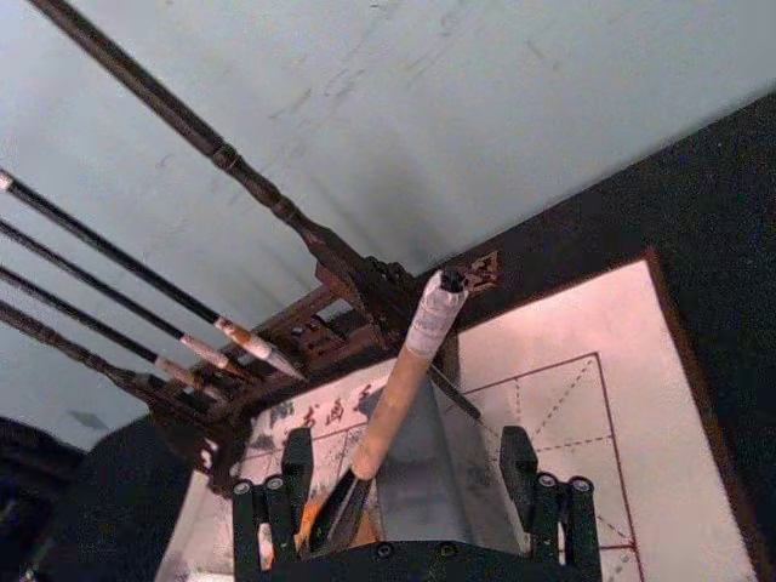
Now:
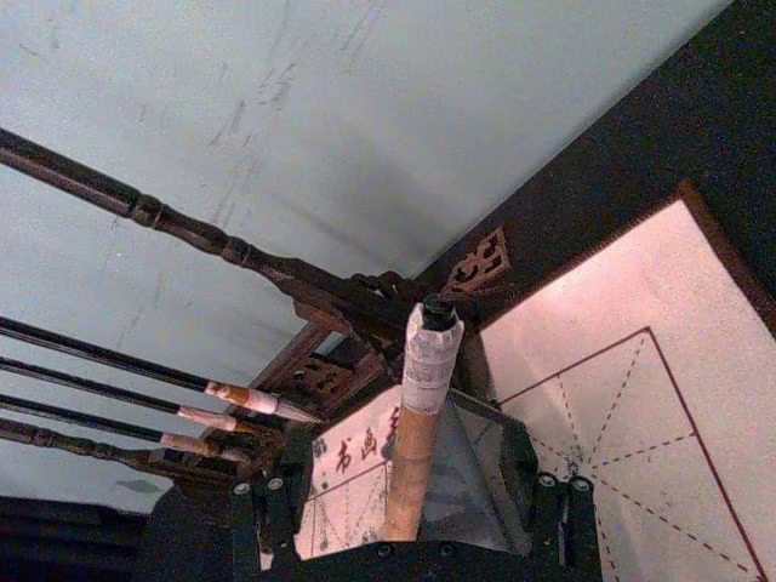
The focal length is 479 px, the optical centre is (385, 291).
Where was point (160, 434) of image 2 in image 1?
[156, 356]
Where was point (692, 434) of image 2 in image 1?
[610, 436]
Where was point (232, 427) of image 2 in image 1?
[223, 365]
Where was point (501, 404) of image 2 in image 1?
[464, 394]
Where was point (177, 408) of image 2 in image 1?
[181, 334]
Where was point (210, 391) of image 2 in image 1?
[218, 324]
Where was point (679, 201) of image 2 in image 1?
[643, 262]
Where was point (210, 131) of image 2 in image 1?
[274, 106]
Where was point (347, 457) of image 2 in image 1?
[311, 421]
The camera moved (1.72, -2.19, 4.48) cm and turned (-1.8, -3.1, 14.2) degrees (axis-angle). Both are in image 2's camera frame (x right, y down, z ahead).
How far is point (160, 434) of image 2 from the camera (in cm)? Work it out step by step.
Match in image 1: (156, 356)
Lens distortion: small
Without the rotation = (156, 356) rotated by (1.8, 3.1, -14.2) degrees = (208, 389)
Shift in x = 208 - 160 = 48 px
Pixels from centre = 208 - 385 = -177 px
Depth = (focal length · move right - pixels from centre · move ahead) / shift = (479 · 1.72 - (-177) · 4.48) / 48 = (823.88 - (-792.96)) / 48 = 1616.84 / 48 = 33.7 cm
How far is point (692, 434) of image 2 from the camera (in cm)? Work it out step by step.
Match in image 1: (610, 436)
Lens distortion: small
Without the rotation = (610, 436) rotated by (1.8, 3.1, -14.2) degrees = (668, 360)
Shift in y = 360 - 434 = -74 px
Pixels from centre = 360 - 291 = 69 px
Depth = (focal length · move down - pixels from centre · move ahead) / shift = (479 · (-2.19) - 69 · 4.48) / (-74) = (-1049.01 - 309.12) / (-74) = -1358.13 / (-74) = 18.4 cm
